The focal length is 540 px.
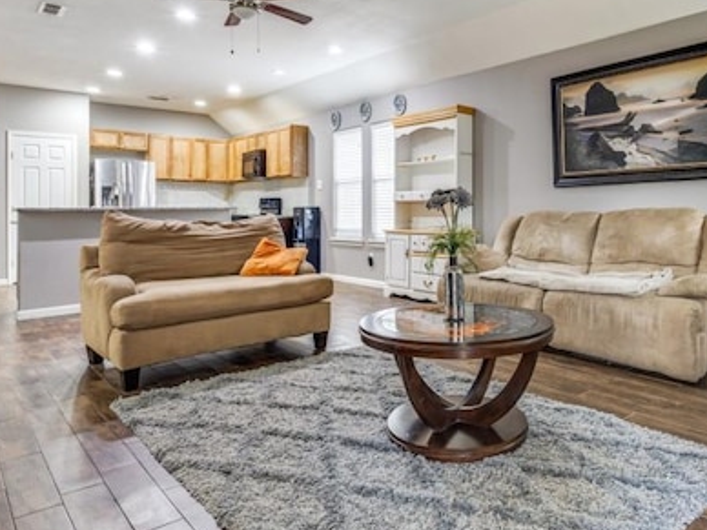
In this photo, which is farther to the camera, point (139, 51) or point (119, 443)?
point (139, 51)

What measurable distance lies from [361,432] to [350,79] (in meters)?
5.24

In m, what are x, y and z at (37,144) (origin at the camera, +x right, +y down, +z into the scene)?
(-4.54, -1.83, 8.61)

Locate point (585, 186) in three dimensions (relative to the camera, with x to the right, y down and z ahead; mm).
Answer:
(2066, -693, 4451)

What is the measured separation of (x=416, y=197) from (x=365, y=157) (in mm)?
1377

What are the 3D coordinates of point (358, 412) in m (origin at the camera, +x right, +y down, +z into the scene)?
(0.04, 0.71, 2.76)

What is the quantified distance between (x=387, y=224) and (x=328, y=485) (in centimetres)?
512

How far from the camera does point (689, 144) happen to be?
3641 mm

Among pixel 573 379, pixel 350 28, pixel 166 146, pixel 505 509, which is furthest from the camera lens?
pixel 166 146

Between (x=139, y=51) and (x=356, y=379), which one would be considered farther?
(x=139, y=51)

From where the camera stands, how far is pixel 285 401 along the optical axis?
2.97m

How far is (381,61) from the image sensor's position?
6.07m

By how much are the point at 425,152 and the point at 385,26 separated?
1.65 m

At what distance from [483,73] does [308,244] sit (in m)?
3.95

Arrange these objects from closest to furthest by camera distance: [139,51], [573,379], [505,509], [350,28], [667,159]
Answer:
[505,509]
[573,379]
[667,159]
[350,28]
[139,51]

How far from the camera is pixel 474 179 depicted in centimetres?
554

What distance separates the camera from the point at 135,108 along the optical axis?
9.81 m

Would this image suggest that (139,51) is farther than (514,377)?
Yes

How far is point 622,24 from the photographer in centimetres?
386

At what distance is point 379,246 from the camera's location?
7.10m

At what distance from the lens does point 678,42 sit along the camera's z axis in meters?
3.61

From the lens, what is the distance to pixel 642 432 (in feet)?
7.68

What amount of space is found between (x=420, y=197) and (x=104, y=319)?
3.59 m
